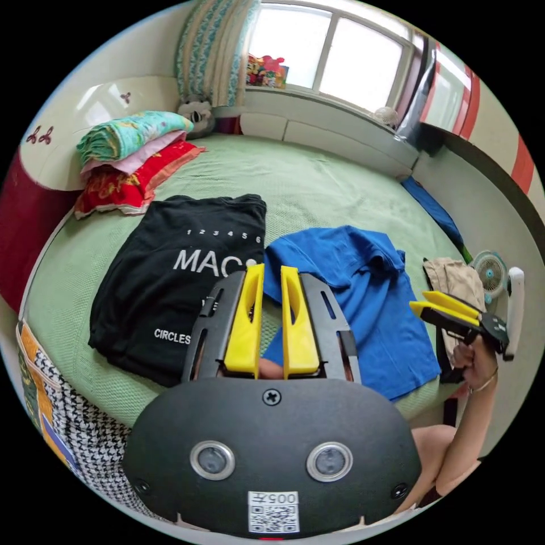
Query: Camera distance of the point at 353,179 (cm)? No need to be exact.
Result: 90 cm.
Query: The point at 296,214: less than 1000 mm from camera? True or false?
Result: true
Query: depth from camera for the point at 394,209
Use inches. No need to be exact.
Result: Estimated at 30 in.
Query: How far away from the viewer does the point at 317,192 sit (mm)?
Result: It's about 644 mm away.
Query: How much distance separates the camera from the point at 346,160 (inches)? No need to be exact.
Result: Depth: 47 in.
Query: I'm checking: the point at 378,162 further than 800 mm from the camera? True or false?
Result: true
